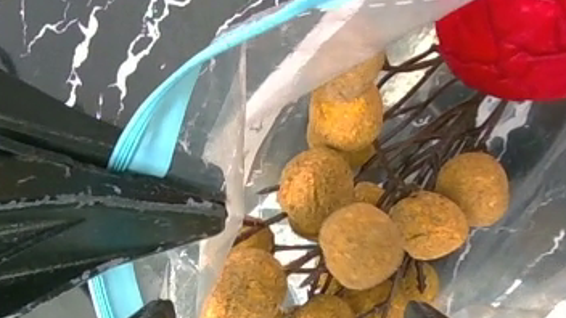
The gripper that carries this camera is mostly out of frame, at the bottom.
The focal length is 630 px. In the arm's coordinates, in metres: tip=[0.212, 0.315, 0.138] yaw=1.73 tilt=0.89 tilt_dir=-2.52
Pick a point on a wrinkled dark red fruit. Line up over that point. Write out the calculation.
Wrinkled dark red fruit: at (565, 29)
Going straight down, the gripper lands at: (377, 278)
Offset right in the image ~ 0.055 m
Offset up in the image ~ 0.067 m
Image right, in the arm's axes = (cos(yaw), sin(yaw)) = (cos(1.73), sin(1.73)) = (-0.159, 0.987)
Image up, in the arm's axes = (-sin(yaw), cos(yaw)) = (-0.987, -0.159)
Move = offset right * image right + offset up * image up = 0.055 * (-0.159, 0.987) + 0.067 * (-0.987, -0.159) = (-0.075, 0.044) m
Target = tip + move = (0.212, 0.315) + (-0.075, 0.044) = (0.137, 0.359) m
Length of the move = sqrt((-0.075)**2 + 0.044**2) = 0.087 m
Already lined up (within 0.02 m)? 0.087 >= 0.02, so no
